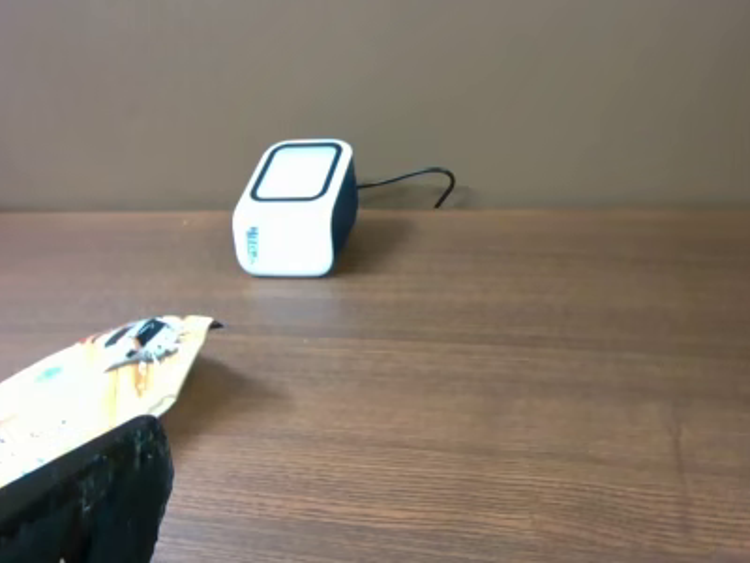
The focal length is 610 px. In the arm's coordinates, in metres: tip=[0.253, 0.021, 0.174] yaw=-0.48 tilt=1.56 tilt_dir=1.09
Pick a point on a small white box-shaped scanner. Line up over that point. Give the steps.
Small white box-shaped scanner: pixel (295, 209)
Where the gripper would land: below the image
Error right in the image: about -0.151 m
Error up in the image: about 0.397 m
Image right, in the arm's axes = (cos(yaw), sin(yaw)) = (cos(-0.48), sin(-0.48)) = (0.887, -0.462)
Image up, in the arm's axes = (-sin(yaw), cos(yaw)) = (0.462, 0.887)
Move = error right * image right + error up * image up = -0.151 * (0.887, -0.462) + 0.397 * (0.462, 0.887) = (0.049, 0.422) m
New position = tip + move = (0.253, 0.021) + (0.049, 0.422) = (0.302, 0.443) m
Length of the move = sqrt(0.049^2 + 0.422^2) = 0.425 m
Lined up before moving (within 0.02 m)? 0.425 >= 0.02, so no
